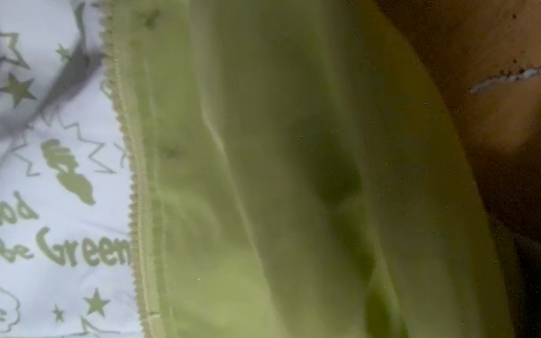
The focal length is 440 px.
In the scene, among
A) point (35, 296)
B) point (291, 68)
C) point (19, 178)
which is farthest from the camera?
point (35, 296)

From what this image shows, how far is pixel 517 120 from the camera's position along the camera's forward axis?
151 mm

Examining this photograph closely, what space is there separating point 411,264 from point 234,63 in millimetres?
57

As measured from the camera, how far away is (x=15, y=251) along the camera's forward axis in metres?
0.23

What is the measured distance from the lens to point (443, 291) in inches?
3.39

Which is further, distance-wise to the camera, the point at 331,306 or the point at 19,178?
the point at 19,178

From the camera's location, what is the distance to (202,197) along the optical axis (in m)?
0.16

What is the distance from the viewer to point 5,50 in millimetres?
258

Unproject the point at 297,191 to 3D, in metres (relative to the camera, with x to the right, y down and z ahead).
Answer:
(0.007, 0.005, 0.106)

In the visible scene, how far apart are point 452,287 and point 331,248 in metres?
0.03

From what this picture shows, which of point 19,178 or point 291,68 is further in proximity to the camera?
point 19,178

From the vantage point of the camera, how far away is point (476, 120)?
0.527ft

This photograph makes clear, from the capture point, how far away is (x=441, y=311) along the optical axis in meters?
0.09

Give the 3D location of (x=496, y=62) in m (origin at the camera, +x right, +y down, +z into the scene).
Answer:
(0.083, -0.039, 0.154)

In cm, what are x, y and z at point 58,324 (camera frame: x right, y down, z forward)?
(-9.4, 7.1, 23.8)

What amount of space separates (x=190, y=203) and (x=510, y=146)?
119 millimetres

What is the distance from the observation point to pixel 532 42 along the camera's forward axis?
0.477ft

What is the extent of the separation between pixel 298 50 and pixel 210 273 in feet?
0.31

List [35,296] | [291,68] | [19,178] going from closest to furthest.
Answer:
[291,68]
[19,178]
[35,296]

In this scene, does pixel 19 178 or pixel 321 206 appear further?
pixel 19 178

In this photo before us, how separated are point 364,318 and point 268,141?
48mm

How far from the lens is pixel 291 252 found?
108 mm

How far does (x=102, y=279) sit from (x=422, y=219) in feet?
0.55
